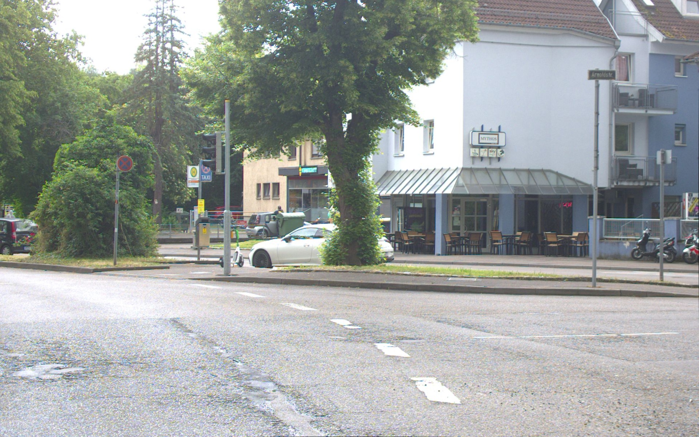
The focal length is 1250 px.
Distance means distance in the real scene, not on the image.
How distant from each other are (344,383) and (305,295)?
1185 centimetres

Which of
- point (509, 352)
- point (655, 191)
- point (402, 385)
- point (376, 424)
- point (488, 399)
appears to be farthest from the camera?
point (655, 191)

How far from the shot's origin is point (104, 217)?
35.2m

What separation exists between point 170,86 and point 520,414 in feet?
216

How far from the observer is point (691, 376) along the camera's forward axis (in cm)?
1198

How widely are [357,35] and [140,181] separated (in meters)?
10.2

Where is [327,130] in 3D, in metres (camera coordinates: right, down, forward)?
(-0.49, -2.03, 30.73)

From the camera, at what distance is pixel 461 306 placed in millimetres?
20302

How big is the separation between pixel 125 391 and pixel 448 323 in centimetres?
767

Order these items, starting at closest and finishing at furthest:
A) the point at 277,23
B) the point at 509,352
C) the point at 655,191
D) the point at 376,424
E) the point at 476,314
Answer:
the point at 376,424 → the point at 509,352 → the point at 476,314 → the point at 277,23 → the point at 655,191

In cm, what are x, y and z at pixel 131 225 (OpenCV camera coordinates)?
(-622, 35, 3602)

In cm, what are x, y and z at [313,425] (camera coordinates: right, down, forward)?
(-24, 148, 881)

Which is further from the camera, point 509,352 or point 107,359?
point 509,352

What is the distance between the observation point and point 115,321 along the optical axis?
1675cm

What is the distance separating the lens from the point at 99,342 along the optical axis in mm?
14104

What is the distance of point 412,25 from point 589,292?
7.52 meters

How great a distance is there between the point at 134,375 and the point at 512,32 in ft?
126

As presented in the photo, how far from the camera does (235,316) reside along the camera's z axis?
17.6 meters

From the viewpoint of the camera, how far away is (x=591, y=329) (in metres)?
16.8

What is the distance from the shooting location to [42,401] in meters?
9.91

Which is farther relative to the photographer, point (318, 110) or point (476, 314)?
point (318, 110)

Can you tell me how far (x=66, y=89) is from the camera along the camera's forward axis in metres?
79.4
